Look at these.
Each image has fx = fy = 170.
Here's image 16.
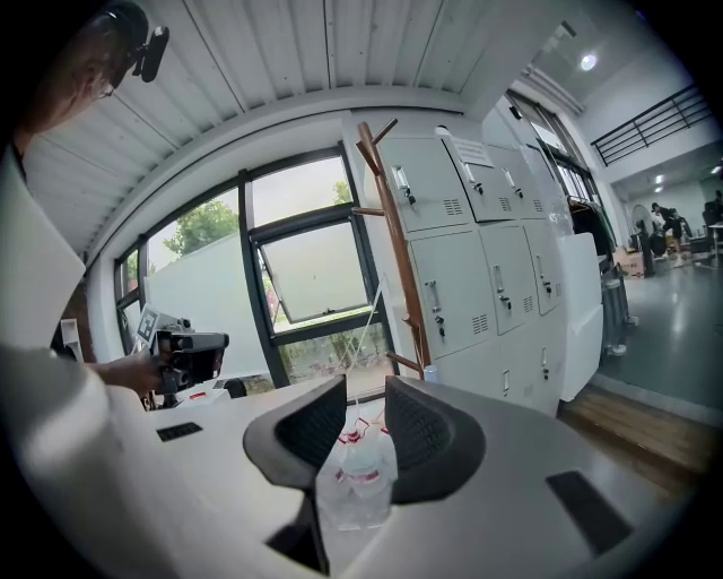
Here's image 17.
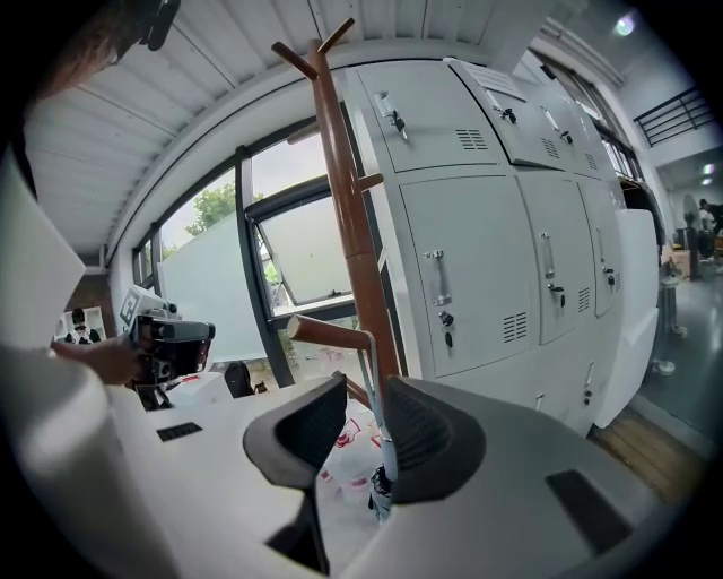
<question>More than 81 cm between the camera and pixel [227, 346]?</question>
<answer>yes</answer>
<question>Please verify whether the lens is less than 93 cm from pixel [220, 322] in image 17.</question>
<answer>no</answer>
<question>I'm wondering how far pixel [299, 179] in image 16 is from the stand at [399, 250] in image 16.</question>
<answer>156.4 cm</answer>
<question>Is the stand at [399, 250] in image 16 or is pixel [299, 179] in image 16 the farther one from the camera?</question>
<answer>pixel [299, 179] in image 16</answer>
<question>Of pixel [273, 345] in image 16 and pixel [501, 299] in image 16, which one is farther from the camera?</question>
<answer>pixel [273, 345] in image 16</answer>
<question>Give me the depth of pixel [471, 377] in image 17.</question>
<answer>34.3 cm</answer>
